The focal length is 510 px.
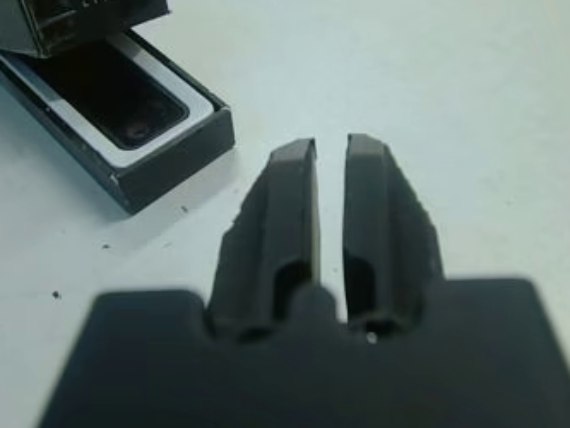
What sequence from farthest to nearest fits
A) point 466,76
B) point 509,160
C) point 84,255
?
point 466,76 → point 509,160 → point 84,255

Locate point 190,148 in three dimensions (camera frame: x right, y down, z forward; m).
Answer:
(-0.034, -0.024, 0.187)

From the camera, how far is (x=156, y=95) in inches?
7.58

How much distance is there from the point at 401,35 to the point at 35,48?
0.165 meters

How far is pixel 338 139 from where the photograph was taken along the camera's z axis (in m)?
0.207

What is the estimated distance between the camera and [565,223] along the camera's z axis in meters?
0.184

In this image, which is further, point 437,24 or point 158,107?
point 437,24

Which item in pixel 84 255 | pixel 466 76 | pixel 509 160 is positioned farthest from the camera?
pixel 466 76

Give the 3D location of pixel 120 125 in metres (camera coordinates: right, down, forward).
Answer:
(-0.058, -0.032, 0.184)

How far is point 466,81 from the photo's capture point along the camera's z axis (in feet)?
0.750

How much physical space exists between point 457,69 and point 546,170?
67 mm

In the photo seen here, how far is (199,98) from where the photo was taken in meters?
0.190

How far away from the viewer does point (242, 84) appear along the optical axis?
0.740 ft

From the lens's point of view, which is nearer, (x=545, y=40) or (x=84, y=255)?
(x=84, y=255)

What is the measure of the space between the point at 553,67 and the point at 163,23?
195 mm

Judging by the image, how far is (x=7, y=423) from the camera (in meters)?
0.148

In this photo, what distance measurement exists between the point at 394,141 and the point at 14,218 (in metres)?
0.144

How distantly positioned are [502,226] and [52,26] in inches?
6.79

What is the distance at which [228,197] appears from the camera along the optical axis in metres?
0.191

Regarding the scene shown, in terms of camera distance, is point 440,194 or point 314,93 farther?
point 314,93

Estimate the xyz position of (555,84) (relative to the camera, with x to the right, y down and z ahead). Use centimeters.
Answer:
(12.9, -6.2, 22.9)

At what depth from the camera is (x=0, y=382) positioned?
0.155 metres
